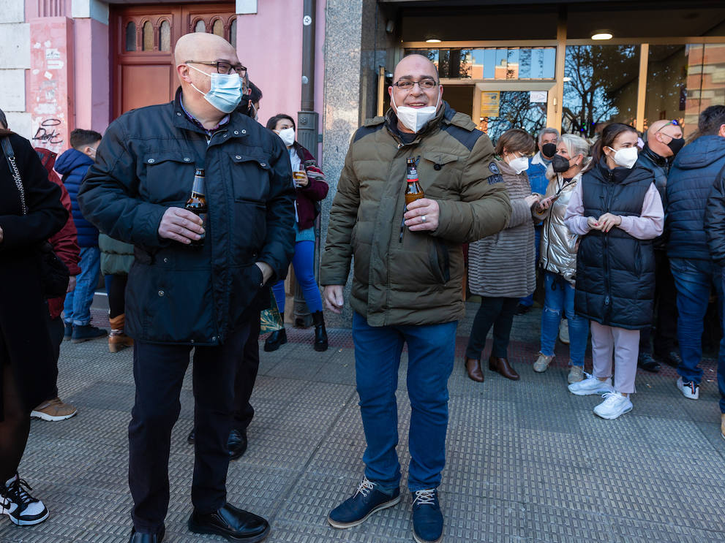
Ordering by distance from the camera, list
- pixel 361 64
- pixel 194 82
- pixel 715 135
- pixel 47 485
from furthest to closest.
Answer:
pixel 361 64 → pixel 715 135 → pixel 47 485 → pixel 194 82

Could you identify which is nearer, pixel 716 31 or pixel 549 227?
pixel 549 227

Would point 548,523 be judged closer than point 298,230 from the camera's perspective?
Yes

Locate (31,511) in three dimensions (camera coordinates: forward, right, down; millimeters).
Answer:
(2941, -1509, 1096)

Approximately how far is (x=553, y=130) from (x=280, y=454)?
464 cm

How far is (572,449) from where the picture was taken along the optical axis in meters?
3.91

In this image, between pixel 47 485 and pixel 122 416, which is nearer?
pixel 47 485

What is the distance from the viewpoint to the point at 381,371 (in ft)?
10.1

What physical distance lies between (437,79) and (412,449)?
173 cm

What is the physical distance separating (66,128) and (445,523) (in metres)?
6.52

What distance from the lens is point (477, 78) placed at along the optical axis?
26.3 feet

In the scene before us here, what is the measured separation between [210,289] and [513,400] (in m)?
2.95

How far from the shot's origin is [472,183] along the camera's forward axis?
292 centimetres

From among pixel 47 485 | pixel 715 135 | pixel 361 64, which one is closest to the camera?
pixel 47 485

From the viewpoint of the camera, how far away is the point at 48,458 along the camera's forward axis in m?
3.64

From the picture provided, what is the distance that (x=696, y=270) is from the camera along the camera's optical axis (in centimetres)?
516

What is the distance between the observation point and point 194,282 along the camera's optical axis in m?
2.53

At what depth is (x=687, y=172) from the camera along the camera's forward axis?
5.15 metres

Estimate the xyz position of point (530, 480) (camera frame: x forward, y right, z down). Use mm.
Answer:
(3477, 896, 1119)

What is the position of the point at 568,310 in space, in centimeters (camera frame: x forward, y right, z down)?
(539, 170, 33)

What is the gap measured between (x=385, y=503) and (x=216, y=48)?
2205 mm

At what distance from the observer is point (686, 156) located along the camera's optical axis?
517 centimetres

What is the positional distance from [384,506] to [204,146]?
187 cm
